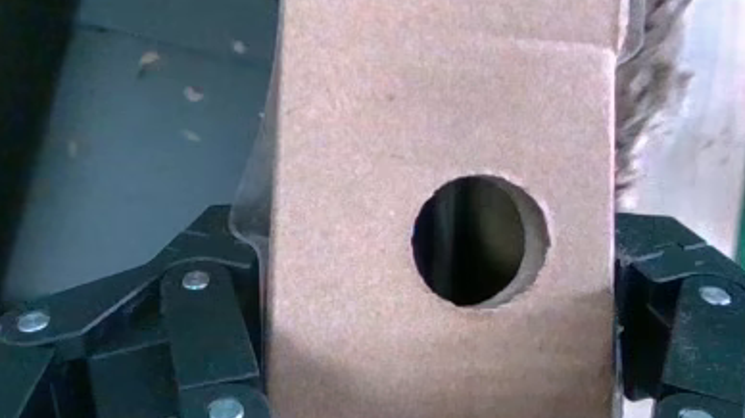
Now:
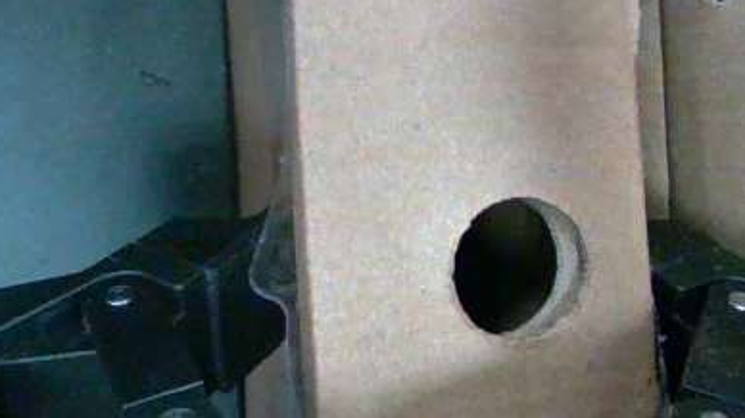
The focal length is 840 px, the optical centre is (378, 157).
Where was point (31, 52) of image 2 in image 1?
[255, 125]
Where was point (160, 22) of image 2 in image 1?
hidden
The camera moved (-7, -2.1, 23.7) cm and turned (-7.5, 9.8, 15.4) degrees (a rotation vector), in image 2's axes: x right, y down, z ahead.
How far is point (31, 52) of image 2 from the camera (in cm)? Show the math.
Match in image 1: (255, 125)
Lens distortion: small
Without the rotation = (255, 125) rotated by (7.5, -9.8, -15.4) degrees = (83, 67)
Parallax in x = 83 - 31 = 52 px
Pixels from centre = 83 - 378 = -295 px
Depth = (focal length × move right - pixels from centre × move ahead) / parallax = (840 × (-7) - (-295) × 23.7) / 52 = (-5880 - (-6991.5)) / 52 = 1111.5 / 52 = 21.4 cm
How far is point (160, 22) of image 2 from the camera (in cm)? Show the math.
Match in image 1: hidden, so can't triangulate
Depth ≈ 23.2 cm
